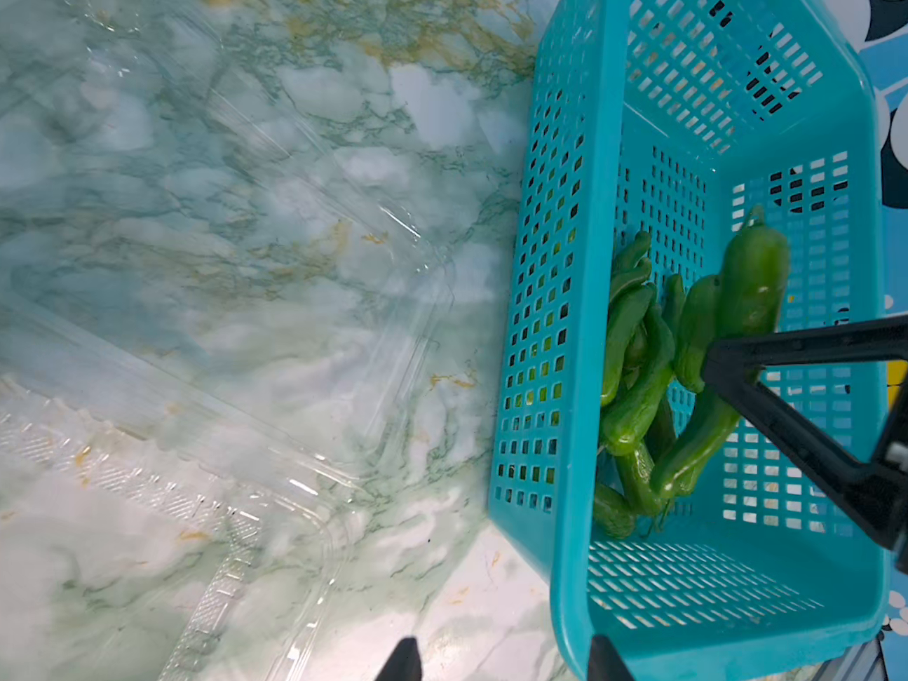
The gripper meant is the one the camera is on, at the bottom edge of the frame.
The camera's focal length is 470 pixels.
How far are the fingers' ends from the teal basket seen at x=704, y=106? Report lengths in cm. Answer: 37.4 cm
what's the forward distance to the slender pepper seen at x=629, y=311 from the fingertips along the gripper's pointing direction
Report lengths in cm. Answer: 19.1 cm
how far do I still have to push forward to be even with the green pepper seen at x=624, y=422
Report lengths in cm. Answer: 14.8 cm
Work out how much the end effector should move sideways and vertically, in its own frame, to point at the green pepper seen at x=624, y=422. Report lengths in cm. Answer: 6.7 cm to the right; 3.3 cm down
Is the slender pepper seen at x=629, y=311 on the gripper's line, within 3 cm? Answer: no
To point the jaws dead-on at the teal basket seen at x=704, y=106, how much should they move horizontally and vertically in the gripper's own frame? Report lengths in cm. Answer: 15.0 cm to the right; 10.8 cm up
